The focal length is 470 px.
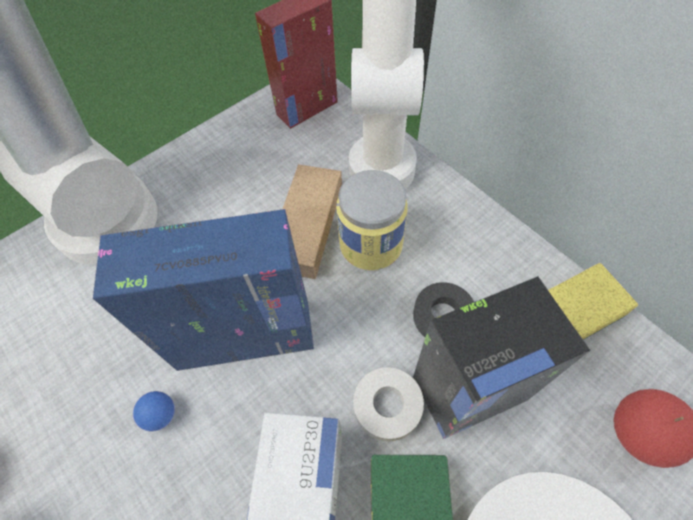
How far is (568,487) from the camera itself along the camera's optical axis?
44.6 cm

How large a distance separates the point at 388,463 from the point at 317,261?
0.785 feet

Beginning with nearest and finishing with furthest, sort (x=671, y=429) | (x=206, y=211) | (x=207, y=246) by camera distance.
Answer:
(x=207, y=246)
(x=671, y=429)
(x=206, y=211)

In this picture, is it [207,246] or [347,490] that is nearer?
[207,246]

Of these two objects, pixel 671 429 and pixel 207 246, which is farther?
pixel 671 429

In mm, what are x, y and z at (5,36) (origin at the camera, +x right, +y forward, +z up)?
(-279, 389, 183)

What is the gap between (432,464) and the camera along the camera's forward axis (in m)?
0.44

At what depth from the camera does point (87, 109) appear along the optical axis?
2.01 metres

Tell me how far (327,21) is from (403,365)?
439 mm

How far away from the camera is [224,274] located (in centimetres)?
36.9

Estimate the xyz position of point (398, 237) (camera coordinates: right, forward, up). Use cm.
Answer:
(5.9, 53.7, 2.6)

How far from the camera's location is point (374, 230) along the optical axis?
507 mm

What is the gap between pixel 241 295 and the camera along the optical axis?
15.61 inches

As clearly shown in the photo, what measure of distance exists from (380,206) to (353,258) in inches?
3.44

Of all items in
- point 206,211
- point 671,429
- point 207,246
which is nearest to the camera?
point 207,246

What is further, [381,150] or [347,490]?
[381,150]

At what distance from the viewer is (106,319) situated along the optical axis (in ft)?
1.84

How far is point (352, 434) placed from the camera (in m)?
0.49

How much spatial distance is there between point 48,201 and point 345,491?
0.42 metres

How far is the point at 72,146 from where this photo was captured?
0.49 meters

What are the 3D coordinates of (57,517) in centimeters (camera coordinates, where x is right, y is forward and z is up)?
(-28.0, 45.9, -25.0)

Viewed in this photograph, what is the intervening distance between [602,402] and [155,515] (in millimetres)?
464

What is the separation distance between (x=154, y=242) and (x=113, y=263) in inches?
1.36
